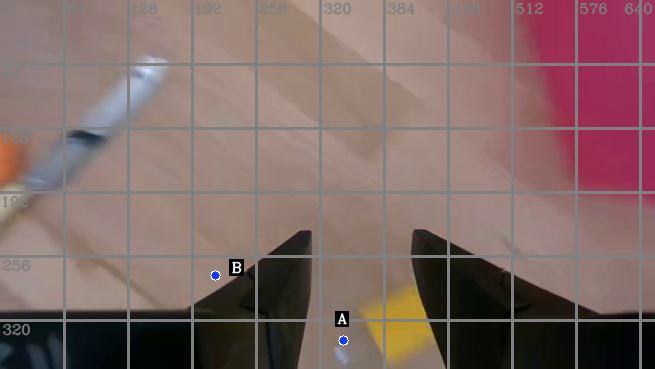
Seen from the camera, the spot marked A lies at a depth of 196 millimetres.
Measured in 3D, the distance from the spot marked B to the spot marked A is 86 millimetres.
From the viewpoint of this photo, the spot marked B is 197 millimetres away.
